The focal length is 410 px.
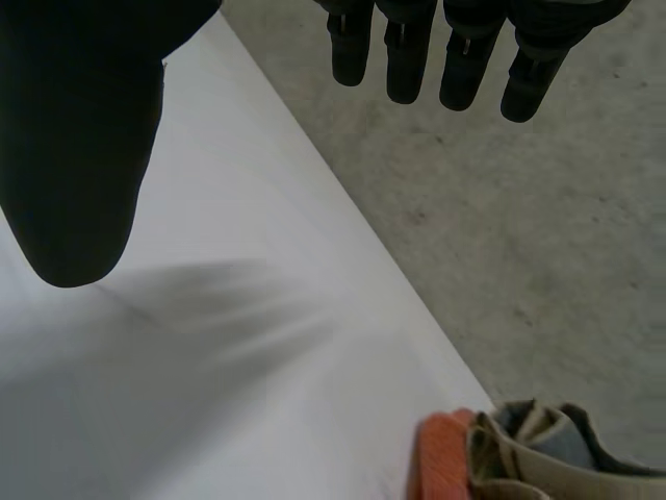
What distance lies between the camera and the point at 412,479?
1.001ft

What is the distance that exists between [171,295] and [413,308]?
412 millimetres

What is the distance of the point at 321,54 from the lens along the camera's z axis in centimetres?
70.8

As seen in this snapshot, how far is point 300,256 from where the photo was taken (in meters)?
0.390

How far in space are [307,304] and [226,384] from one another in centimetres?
13.0

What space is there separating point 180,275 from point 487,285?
49.0 cm

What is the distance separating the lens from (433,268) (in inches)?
25.32

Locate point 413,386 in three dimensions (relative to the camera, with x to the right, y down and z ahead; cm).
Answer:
(8.5, 14.1, 41.1)

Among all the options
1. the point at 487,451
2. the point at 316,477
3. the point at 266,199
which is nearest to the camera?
the point at 316,477

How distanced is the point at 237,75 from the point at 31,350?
0.527m

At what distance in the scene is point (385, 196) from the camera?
670mm

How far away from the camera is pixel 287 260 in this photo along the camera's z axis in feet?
1.195

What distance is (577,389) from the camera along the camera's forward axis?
0.567 metres

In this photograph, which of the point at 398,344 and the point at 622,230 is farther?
the point at 622,230

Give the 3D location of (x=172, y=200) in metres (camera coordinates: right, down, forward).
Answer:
(-0.110, -0.032, 0.287)

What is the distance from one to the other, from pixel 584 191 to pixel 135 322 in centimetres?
57.8

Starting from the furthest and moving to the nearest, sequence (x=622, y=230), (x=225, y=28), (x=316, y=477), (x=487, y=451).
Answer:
1. (x=225, y=28)
2. (x=622, y=230)
3. (x=487, y=451)
4. (x=316, y=477)

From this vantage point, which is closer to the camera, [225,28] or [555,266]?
[555,266]

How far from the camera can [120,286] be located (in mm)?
208

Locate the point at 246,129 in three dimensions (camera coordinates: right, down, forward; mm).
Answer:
(-99, -139, 487)

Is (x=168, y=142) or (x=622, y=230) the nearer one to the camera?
(x=168, y=142)

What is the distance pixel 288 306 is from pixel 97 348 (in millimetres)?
157

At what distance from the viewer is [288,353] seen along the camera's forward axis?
0.283 m
